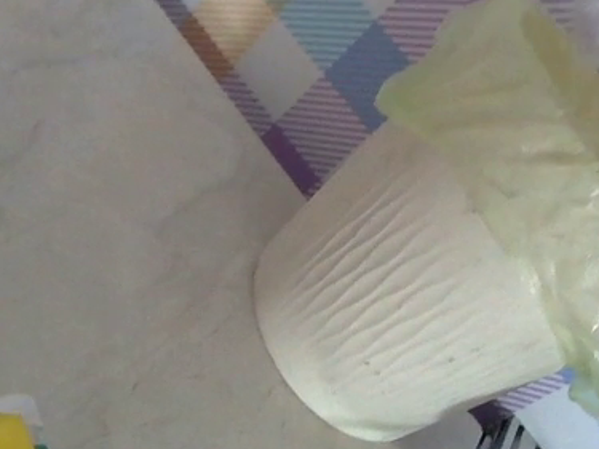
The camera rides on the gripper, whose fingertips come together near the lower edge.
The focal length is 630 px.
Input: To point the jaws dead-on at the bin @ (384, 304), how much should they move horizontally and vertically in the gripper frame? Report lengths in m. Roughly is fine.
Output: right by 0.03 m; down by 0.18 m
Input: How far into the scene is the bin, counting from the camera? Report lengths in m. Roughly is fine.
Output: 0.44 m
